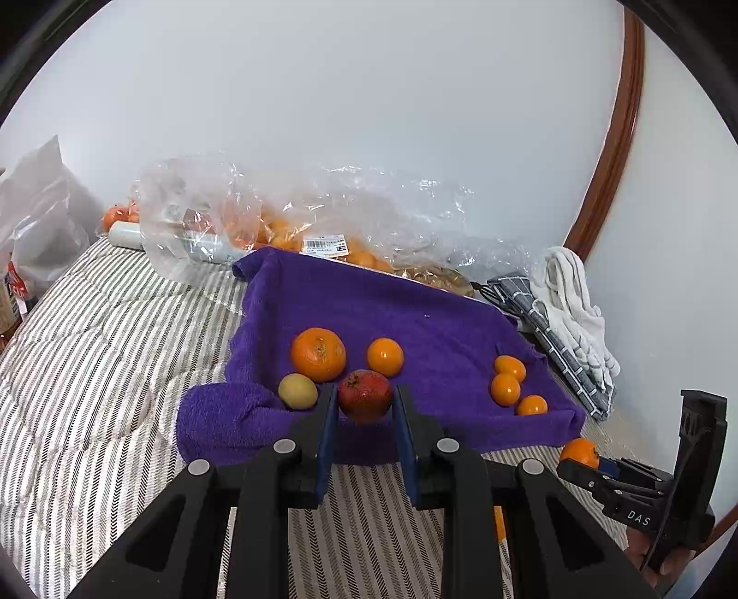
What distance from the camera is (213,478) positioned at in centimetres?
6.3

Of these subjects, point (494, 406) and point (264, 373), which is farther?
point (494, 406)

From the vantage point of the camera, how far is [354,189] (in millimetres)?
387

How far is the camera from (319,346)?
197mm

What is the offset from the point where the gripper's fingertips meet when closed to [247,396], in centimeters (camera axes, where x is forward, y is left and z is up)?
(0.2, 5.9, -0.4)

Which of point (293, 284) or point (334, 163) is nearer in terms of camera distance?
point (293, 284)

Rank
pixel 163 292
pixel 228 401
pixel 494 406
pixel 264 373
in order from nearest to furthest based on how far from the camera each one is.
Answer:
pixel 228 401 → pixel 264 373 → pixel 163 292 → pixel 494 406

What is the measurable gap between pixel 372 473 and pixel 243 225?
28.0 centimetres

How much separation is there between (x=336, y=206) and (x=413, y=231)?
126mm

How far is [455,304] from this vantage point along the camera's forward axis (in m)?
0.371

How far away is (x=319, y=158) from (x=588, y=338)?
0.518 meters

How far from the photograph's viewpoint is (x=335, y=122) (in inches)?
13.72

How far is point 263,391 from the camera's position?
0.464 feet

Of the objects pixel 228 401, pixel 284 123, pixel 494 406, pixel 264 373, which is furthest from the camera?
pixel 284 123

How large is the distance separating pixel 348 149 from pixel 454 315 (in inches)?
11.55

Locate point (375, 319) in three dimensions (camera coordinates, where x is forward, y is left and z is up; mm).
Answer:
(308, -11, 1)

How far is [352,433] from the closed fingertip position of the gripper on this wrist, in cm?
3.5

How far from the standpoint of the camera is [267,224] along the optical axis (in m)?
0.339

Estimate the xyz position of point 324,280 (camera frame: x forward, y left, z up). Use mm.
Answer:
(304, 43, 42)

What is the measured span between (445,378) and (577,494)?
0.201 meters

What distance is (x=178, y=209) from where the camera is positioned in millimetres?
256

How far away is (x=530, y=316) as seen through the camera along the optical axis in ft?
1.359

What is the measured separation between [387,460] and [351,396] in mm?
85

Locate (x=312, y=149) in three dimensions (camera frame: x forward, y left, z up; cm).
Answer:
(36.4, 7.8, 25.5)

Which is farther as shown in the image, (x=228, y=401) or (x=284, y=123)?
(x=284, y=123)

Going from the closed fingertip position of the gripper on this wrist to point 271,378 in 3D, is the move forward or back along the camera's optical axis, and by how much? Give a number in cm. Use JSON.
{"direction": "forward", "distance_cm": 5.1}

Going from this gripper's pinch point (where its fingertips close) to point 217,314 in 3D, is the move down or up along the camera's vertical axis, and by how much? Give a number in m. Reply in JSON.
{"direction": "up", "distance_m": 0.040}
